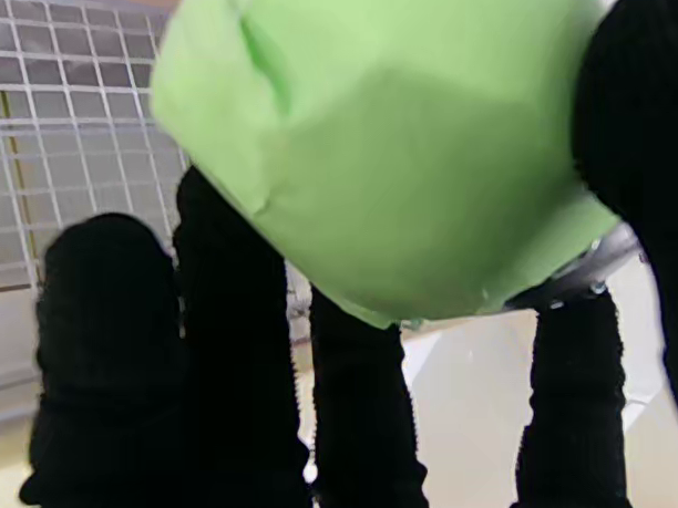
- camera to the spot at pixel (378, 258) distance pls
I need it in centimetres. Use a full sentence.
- The estimated depth of the spot at pixel (378, 258) from the camera is 9.0 cm.
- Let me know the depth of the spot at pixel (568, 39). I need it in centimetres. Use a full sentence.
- Looking through the camera, the spot at pixel (568, 39) is about 8.2 cm away.
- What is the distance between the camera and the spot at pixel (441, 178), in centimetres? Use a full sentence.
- In camera coordinates, the spot at pixel (441, 178) has a depth of 8.3 cm.
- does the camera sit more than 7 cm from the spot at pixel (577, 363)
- Yep
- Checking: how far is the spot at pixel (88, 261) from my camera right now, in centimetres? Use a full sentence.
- Measured from the camera, the spot at pixel (88, 261) is 9.2 cm away.
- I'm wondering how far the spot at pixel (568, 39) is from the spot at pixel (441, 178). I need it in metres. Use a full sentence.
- The vector from the spot at pixel (441, 178) to the spot at pixel (568, 39) has a length of 0.026 m.
